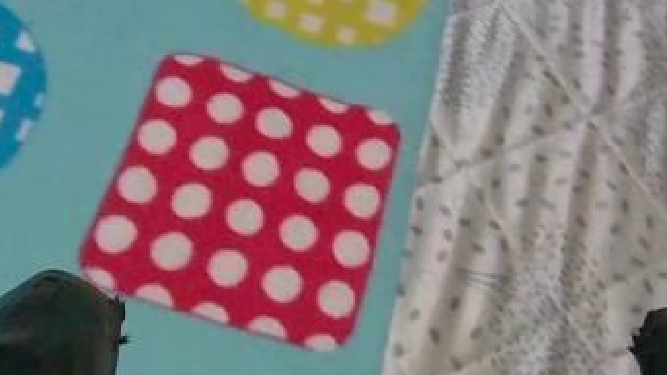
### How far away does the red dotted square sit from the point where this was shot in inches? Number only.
15.5

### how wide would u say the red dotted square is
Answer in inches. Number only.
5.3

